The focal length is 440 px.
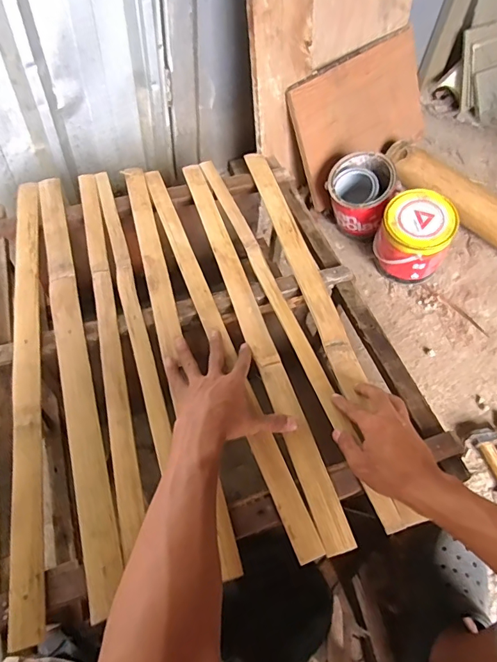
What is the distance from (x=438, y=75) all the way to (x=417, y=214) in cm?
73.8

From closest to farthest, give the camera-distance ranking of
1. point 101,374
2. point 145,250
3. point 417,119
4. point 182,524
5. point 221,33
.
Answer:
point 182,524
point 101,374
point 145,250
point 221,33
point 417,119

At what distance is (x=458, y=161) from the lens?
129.6 centimetres

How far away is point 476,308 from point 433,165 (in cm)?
38.0

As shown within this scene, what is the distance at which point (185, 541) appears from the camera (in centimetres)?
32.5

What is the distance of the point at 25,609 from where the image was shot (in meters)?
0.43

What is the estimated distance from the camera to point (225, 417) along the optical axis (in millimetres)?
463

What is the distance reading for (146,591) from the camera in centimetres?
28.9

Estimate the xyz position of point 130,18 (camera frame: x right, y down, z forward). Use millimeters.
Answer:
(-234, -619, 876)

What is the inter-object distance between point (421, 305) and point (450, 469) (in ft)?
1.84

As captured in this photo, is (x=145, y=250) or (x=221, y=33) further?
(x=221, y=33)

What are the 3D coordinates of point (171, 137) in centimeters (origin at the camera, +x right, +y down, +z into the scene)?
(-19.3, -48.5, 110.9)

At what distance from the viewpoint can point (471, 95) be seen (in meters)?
1.36

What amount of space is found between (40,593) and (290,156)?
39.21 inches

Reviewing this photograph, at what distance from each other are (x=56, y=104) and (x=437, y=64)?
3.728 feet

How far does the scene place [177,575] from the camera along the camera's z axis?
0.986 ft

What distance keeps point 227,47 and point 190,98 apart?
136 mm

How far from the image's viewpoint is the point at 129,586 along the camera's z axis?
11.76 inches

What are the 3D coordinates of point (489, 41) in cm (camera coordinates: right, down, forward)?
(70.3, -84.3, 129.1)

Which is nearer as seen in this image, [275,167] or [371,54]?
[275,167]

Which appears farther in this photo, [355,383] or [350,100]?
[350,100]

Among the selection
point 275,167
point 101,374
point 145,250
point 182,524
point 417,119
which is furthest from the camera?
point 417,119

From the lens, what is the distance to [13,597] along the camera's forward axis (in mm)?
434
